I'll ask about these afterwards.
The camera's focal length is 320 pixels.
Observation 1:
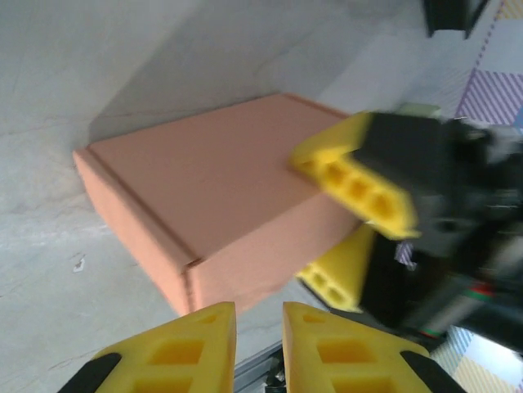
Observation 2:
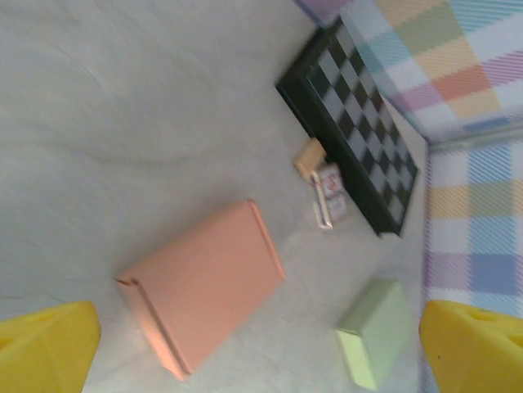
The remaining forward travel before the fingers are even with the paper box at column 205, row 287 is 0.161 meters.
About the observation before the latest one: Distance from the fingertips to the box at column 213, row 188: 0.061 meters.
